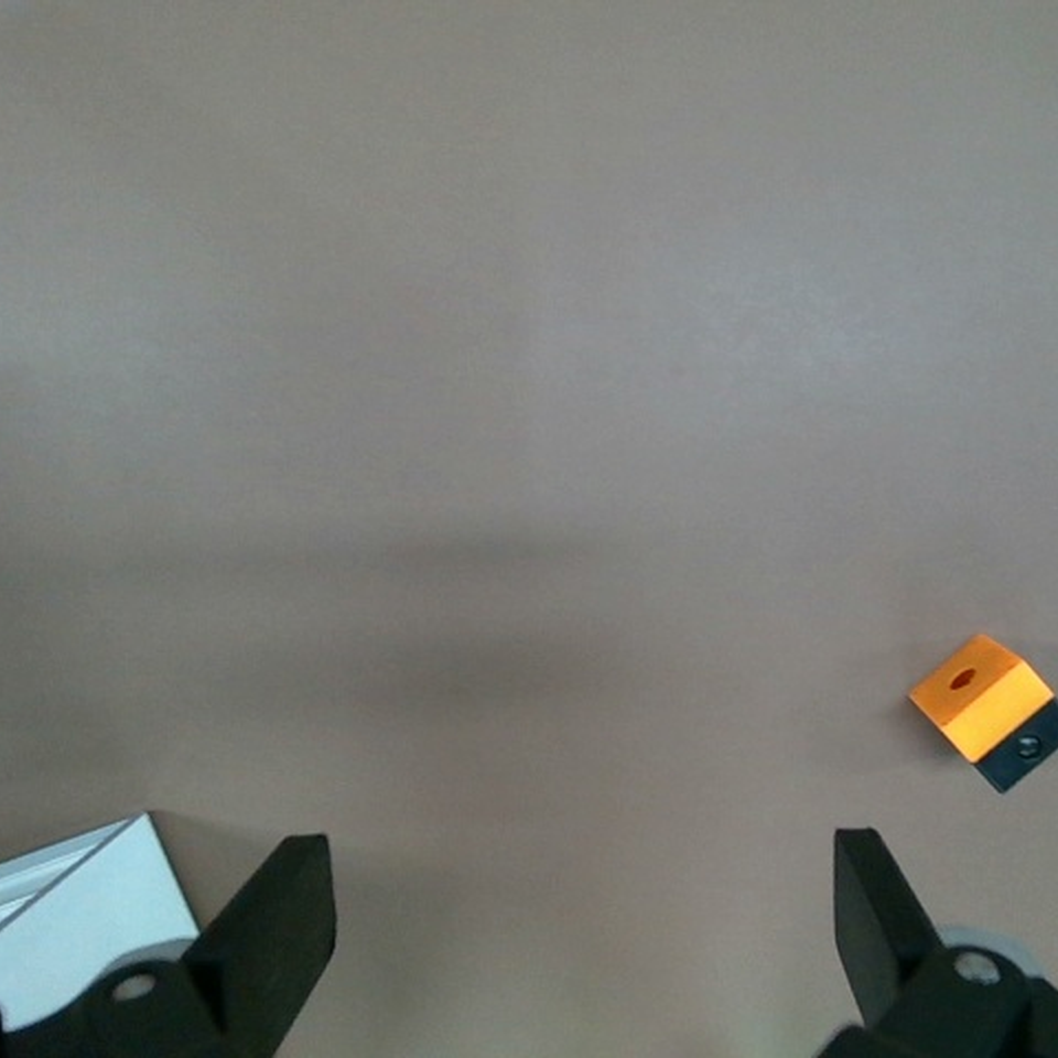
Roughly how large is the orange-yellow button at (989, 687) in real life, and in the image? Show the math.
Physical span ≈ 6.9 cm
Edge pixels: (942, 728), (1022, 659)
Span in the image = √((1022 - 942)² + (728 - 659)²) = 106 px
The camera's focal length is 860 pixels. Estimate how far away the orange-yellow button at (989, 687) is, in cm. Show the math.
Depth = focal length · physical span / span in the image = 860 · 6.9 / 106 = 56.0 cm
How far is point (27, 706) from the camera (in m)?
0.635
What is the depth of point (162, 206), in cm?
58.6
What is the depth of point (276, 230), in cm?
58.9
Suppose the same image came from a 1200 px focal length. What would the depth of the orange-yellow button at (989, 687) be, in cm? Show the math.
Depth = focal length · physical span / span in the image = 1200 · 6.9 / 106 = 78.1 cm
